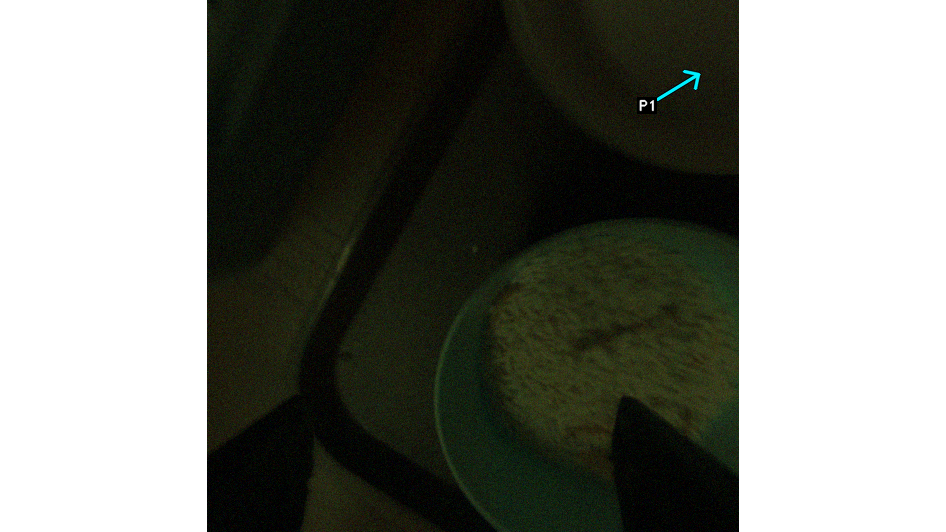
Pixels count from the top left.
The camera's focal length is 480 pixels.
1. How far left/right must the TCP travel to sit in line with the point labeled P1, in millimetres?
right by 81
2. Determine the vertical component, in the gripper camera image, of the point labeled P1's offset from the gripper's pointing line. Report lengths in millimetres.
up by 62
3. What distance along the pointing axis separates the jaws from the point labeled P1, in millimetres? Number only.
102
